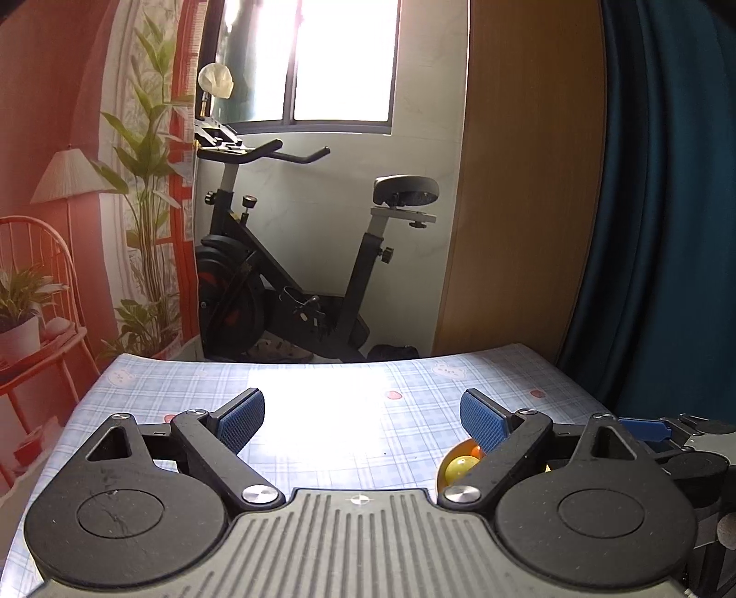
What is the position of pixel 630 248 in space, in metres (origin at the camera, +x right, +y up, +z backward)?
(0.576, 0.133, -0.562)

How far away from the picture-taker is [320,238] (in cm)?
148.0

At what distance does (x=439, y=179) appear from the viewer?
4.166 feet

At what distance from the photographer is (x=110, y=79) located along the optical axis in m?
0.594

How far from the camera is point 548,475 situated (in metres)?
0.063

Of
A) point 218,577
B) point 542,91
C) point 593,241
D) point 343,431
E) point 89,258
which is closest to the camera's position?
point 218,577

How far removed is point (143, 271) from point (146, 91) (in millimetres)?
584

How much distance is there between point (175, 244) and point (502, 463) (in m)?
1.231

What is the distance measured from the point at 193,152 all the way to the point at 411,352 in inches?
47.24

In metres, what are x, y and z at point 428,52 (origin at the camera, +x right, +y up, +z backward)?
(0.271, 1.062, -1.101)

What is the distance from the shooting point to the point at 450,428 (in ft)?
1.616

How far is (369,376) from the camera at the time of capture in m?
0.612

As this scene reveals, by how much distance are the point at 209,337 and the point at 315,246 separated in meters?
0.612

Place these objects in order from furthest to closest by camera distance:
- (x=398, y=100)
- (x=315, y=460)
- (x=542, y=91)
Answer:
1. (x=398, y=100)
2. (x=542, y=91)
3. (x=315, y=460)

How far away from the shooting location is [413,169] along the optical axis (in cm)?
127.5

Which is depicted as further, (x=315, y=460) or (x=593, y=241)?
(x=593, y=241)

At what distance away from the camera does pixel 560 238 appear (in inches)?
25.78

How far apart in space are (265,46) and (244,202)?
100.3 cm

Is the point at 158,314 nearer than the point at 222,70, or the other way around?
the point at 158,314

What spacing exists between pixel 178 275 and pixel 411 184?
0.849 m

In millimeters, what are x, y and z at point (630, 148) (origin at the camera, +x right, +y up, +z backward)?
(588, 355, -516)

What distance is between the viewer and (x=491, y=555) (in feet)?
0.150

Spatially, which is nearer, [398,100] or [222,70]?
[398,100]
